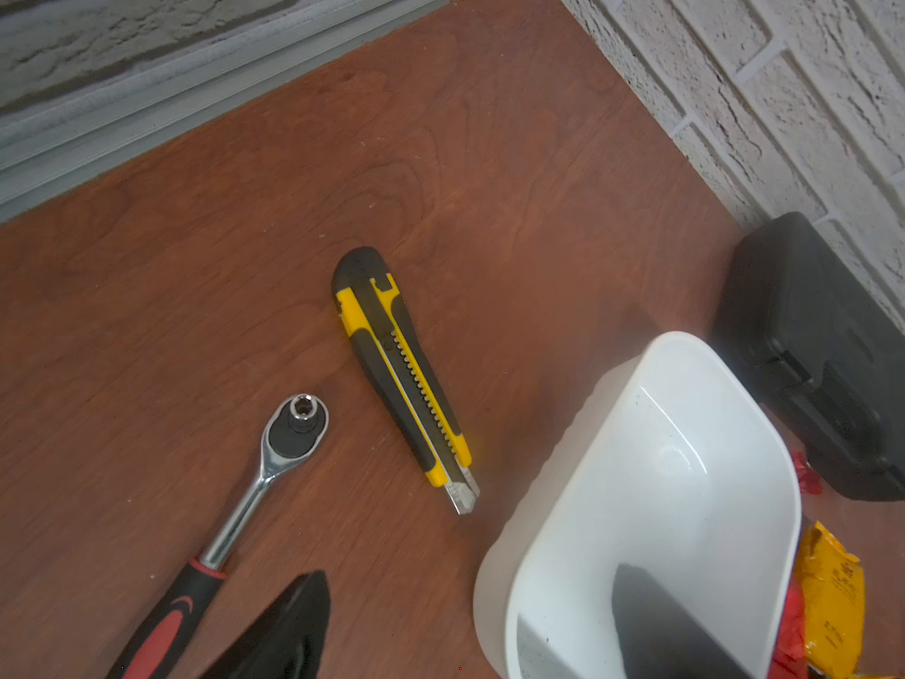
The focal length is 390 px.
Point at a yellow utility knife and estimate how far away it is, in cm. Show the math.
Position in the image: (402, 375)
Edges: (347, 253), (462, 514)
Span in the image = sqrt((462 - 347)^2 + (514 - 253)^2) = 285 px
Actual span ≈ 16.3 cm
Distance = focal length * actual span / span in the image = 390 * 16.3 / 285 = 22.3 cm
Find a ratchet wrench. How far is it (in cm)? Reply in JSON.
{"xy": [250, 503], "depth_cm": 19.2}
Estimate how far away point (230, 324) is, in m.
0.219
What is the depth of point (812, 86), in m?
0.399
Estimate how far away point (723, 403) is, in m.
0.303
